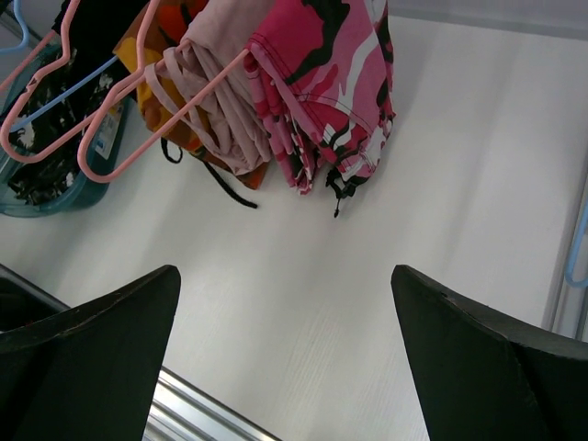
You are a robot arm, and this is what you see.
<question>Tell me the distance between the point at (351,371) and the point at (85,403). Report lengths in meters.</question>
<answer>0.444 m</answer>
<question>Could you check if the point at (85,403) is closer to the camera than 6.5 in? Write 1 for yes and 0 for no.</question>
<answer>1</answer>
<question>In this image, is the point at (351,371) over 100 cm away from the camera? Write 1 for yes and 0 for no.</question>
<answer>0</answer>
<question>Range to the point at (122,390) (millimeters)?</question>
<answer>99 mm</answer>
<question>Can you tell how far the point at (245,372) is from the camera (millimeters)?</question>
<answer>513 mm</answer>
